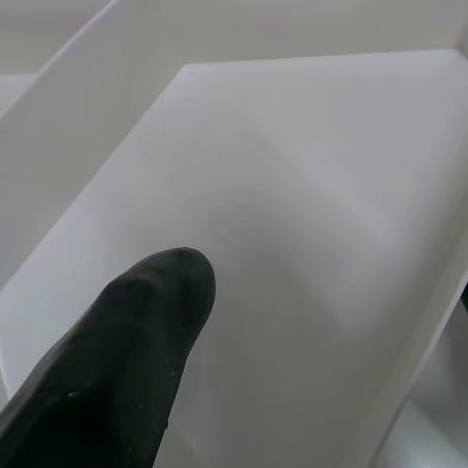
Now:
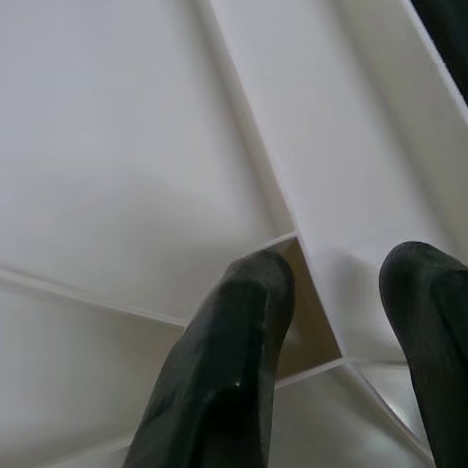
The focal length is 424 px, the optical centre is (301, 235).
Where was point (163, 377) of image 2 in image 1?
on the gripper
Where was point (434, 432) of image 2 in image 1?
on the gripper
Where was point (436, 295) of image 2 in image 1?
on the gripper
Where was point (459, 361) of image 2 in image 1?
on the gripper
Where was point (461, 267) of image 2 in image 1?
on the gripper
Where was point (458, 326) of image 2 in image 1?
on the gripper
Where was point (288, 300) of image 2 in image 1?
on the gripper
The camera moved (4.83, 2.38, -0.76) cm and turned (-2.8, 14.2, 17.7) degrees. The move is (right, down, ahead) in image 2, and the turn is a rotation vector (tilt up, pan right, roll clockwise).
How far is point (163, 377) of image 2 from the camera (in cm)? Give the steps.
Match in image 1: it moves with the camera, so can't triangulate
Estimated depth: about 6.3 cm
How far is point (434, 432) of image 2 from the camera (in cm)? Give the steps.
Match in image 1: it moves with the camera, so can't triangulate
Estimated depth: about 7.3 cm
